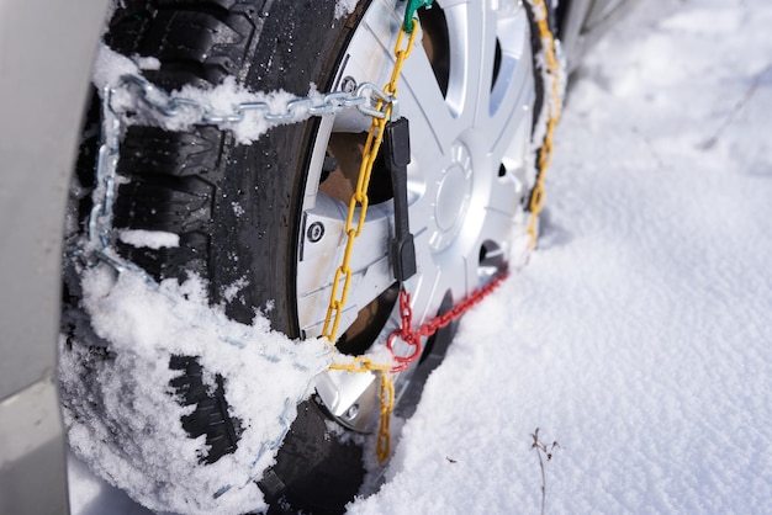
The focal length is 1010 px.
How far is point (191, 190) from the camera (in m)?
0.640
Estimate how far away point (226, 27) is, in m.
0.637
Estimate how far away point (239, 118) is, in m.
0.637
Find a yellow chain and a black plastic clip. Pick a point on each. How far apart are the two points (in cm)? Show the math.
Yellow chain: at (352, 234), depth ≈ 74.6 cm
Black plastic clip: at (400, 196), depth ≈ 79.9 cm
Offset in the image plane ≈ 4.8 cm
Depth offset = 79.9 - 74.6 = 5.3 cm
Distance = √(offset in the image plane² + depth offset²) = √(4.8² + 5.3²) = 7.2 cm
